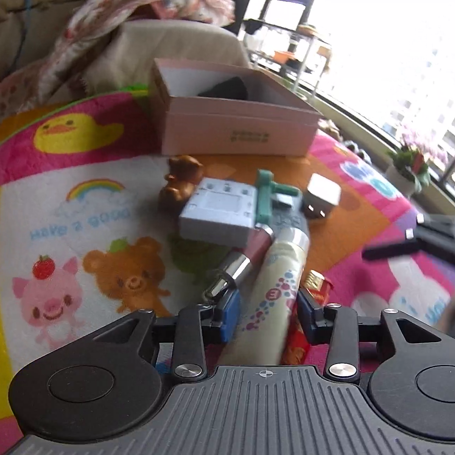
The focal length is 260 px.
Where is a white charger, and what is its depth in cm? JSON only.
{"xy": [216, 211], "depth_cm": 17.5}
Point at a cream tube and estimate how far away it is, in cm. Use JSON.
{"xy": [274, 280], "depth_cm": 14.4}
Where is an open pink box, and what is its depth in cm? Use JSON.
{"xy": [236, 126], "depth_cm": 26.9}
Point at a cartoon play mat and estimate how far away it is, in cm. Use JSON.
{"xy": [89, 217], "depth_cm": 16.9}
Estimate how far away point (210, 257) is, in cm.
18.8
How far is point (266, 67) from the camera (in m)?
2.508
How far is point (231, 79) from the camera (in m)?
0.382
